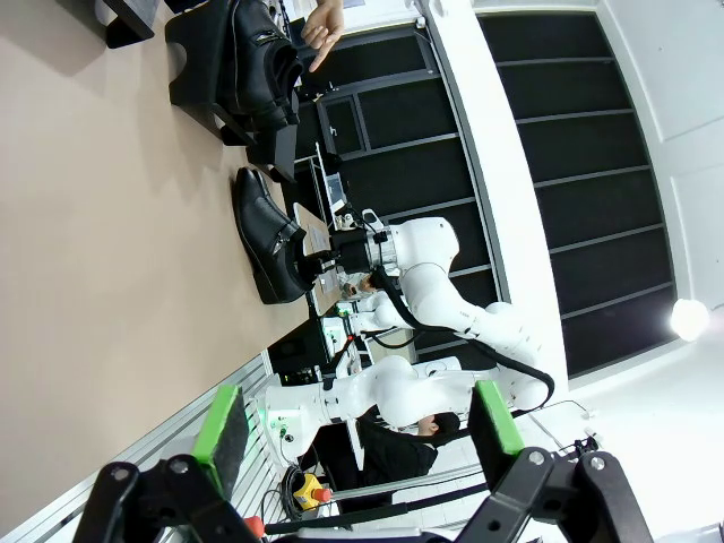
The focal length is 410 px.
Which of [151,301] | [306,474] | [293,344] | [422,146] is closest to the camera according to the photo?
[151,301]

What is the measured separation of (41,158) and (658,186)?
556.8 cm

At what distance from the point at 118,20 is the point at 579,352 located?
16.201 ft

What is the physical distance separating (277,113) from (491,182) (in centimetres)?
404.8

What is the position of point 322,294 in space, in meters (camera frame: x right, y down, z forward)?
(-0.213, 0.094, 2.281)

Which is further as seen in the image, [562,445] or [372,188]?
[372,188]

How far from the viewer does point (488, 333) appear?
2.483 feet

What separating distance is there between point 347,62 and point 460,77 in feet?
4.953

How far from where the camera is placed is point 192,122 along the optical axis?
23.17 inches

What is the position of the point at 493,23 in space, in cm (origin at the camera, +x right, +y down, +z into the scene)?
(169.2, -324.9, 433.4)

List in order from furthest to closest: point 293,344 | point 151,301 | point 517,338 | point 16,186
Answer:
point 293,344, point 517,338, point 151,301, point 16,186

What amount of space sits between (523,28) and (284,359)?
16.109 ft

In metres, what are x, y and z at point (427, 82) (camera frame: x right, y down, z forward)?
(0.831, -2.468, 4.719)

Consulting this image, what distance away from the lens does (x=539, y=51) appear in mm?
4275

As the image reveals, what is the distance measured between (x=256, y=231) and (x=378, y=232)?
0.761ft

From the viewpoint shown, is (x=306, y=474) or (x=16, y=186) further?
(x=306, y=474)

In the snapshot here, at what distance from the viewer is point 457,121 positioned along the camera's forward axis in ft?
15.171

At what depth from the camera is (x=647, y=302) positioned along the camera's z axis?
4150 millimetres

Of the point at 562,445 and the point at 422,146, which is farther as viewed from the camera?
the point at 422,146

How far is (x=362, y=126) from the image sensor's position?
4.784 m

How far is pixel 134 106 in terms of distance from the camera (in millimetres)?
401

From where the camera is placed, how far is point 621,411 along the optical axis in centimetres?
334.2

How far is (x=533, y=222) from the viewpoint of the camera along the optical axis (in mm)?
4186
